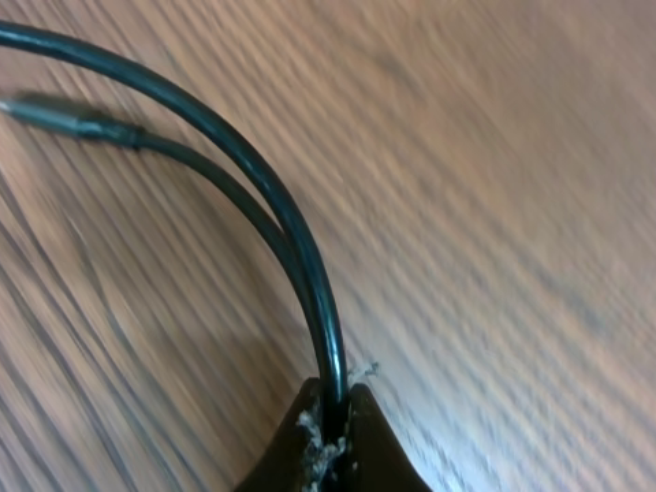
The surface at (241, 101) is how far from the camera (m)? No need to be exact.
0.15 m
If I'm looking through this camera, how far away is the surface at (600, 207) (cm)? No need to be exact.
16 cm
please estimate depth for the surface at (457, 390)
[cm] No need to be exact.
13 cm
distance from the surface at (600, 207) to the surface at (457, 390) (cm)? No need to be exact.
9 cm
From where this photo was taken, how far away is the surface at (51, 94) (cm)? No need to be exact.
14 cm
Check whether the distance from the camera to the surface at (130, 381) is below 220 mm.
yep
